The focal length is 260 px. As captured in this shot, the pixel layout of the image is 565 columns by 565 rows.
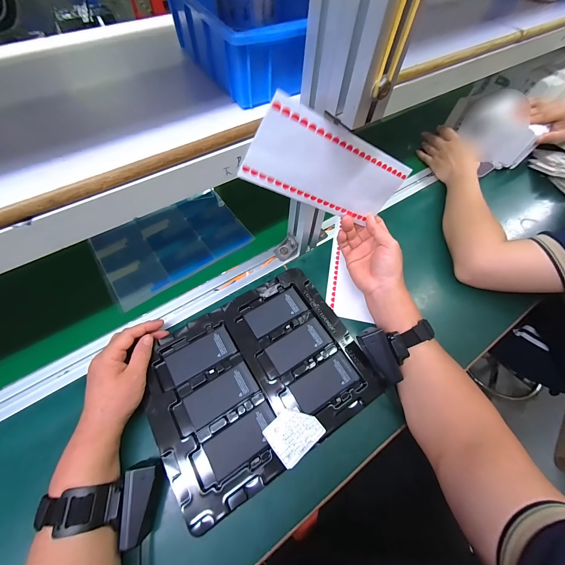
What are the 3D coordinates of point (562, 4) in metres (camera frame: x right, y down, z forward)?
(0.523, -0.520, 0.492)

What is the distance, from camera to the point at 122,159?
1.280 ft

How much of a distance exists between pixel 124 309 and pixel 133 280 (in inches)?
2.00

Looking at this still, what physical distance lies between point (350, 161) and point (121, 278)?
39.0 centimetres

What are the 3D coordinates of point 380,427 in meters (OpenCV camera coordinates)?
(0.134, 0.197, 0.358)

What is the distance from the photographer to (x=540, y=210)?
55.5cm

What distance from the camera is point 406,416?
0.341 m

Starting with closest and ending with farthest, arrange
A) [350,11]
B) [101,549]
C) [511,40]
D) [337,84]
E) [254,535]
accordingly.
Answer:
1. [350,11]
2. [337,84]
3. [101,549]
4. [254,535]
5. [511,40]

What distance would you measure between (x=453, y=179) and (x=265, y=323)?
0.483 metres

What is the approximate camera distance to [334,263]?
46.6 cm

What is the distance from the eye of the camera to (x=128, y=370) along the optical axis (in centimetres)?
31.3

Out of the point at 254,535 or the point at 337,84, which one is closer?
the point at 337,84

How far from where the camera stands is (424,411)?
12.86 inches

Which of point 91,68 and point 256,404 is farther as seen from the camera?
point 91,68

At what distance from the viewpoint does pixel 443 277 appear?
0.490 metres

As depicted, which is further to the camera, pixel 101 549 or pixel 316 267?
pixel 316 267

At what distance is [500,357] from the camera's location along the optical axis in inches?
30.71

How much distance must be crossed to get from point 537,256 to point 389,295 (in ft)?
0.805

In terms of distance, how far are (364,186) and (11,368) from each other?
1.950 ft

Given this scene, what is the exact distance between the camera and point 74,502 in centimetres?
25.1

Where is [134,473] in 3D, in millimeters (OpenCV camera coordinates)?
(-157, 203, 279)

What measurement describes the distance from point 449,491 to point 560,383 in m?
0.645

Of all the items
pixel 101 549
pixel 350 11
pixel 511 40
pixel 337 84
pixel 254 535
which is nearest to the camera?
pixel 350 11
